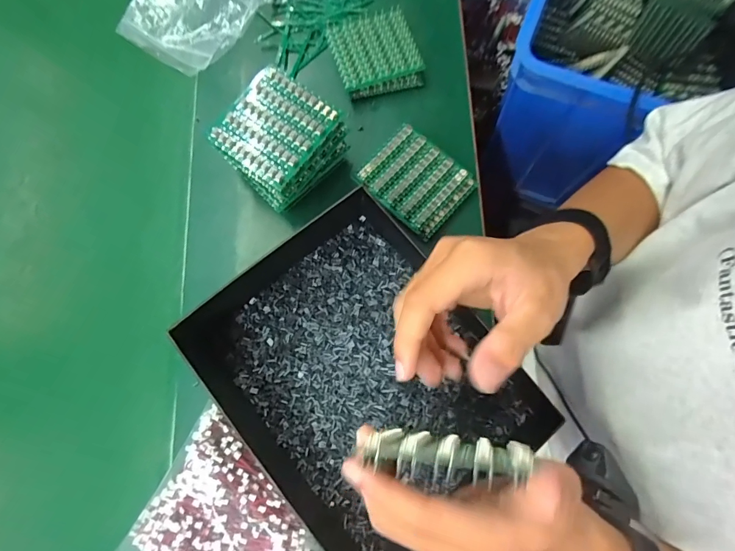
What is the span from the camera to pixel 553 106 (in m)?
0.552

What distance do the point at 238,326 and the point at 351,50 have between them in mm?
310

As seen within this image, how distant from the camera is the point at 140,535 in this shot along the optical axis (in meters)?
0.333

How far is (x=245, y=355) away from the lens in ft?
1.148

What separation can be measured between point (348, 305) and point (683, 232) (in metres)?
0.260

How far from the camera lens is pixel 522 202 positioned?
32.89 inches

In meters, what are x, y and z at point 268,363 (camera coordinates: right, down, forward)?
(-0.081, 0.073, 0.346)

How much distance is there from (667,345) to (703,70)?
60.1cm

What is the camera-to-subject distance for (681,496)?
0.263 m

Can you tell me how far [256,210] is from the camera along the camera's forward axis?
0.417 m

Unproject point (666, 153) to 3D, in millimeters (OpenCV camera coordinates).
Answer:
(242, -99, 316)

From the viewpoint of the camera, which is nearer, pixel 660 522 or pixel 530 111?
pixel 660 522

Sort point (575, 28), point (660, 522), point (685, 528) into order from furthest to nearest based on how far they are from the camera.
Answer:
point (575, 28) → point (660, 522) → point (685, 528)

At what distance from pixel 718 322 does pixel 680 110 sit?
0.660 feet

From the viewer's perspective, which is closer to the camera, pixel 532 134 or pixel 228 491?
pixel 228 491

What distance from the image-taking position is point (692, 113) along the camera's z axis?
31.6 centimetres

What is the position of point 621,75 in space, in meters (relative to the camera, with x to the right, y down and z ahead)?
(0.427, -0.336, 0.655)

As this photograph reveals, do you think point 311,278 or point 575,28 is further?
point 575,28

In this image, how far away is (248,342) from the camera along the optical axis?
0.352 metres

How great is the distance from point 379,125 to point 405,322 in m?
0.303

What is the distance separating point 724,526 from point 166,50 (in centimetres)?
59.3

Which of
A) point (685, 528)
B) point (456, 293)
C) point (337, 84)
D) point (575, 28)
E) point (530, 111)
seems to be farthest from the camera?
point (575, 28)

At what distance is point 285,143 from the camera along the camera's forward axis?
0.347 metres
